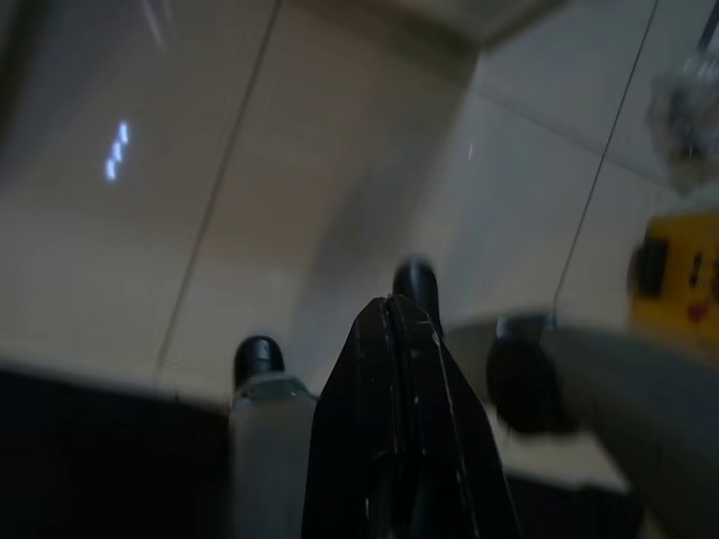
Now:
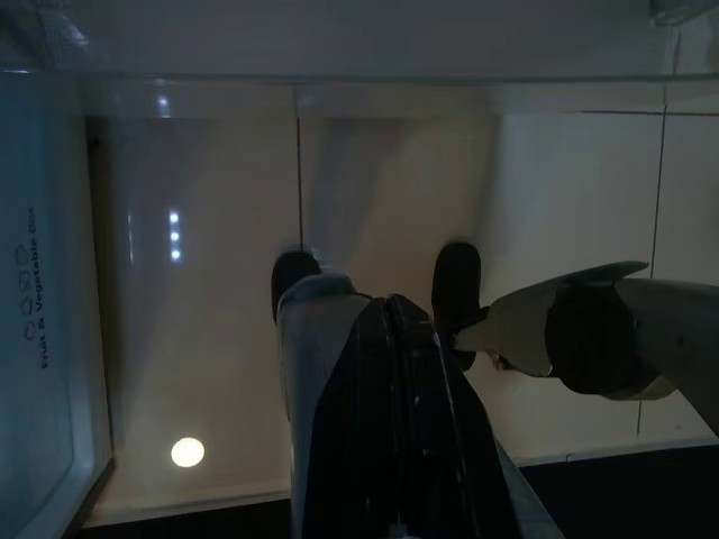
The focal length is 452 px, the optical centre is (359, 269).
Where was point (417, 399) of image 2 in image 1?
on the gripper
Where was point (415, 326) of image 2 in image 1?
on the gripper
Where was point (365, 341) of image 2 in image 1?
on the gripper
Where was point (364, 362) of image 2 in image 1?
on the gripper
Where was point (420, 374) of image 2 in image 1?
on the gripper
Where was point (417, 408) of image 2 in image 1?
on the gripper
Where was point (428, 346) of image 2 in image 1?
on the gripper
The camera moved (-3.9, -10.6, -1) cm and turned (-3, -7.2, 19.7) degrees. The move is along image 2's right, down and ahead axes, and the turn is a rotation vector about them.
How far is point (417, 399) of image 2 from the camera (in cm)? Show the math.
Match in image 1: it moves with the camera, so can't triangulate
Depth by eye: about 7.2 cm
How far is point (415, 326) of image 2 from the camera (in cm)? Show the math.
Match in image 1: it moves with the camera, so can't triangulate
Depth by eye: about 8.5 cm
